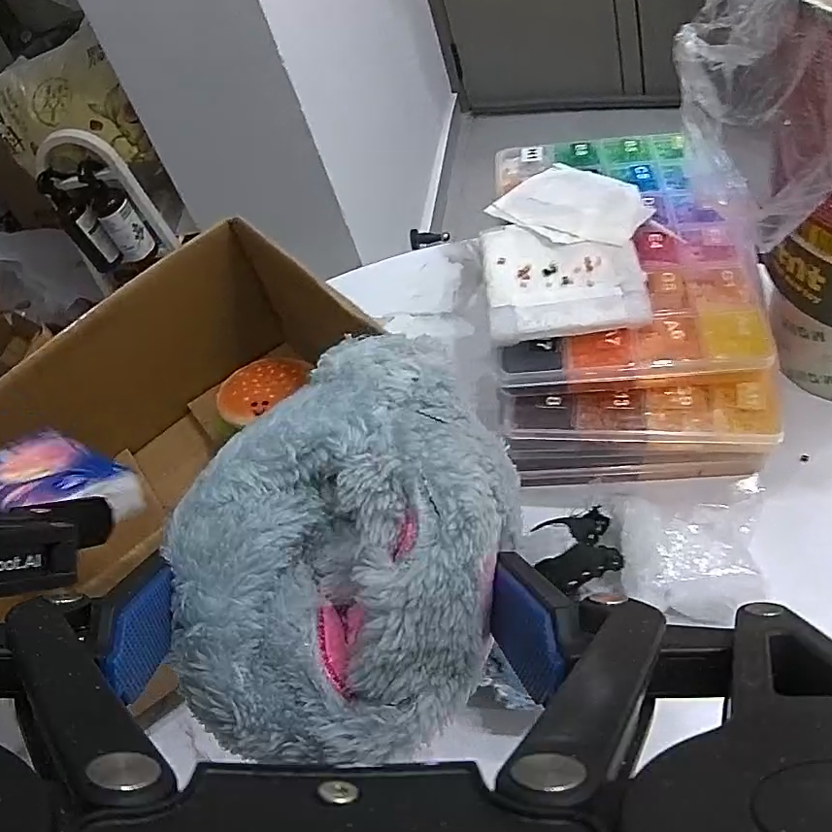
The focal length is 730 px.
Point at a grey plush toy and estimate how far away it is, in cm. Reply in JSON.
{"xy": [330, 551], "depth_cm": 12.1}
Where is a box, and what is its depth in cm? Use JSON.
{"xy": [120, 381], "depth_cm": 38.5}
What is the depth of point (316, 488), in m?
0.124
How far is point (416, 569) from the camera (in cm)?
11.7
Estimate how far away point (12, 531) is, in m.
0.195
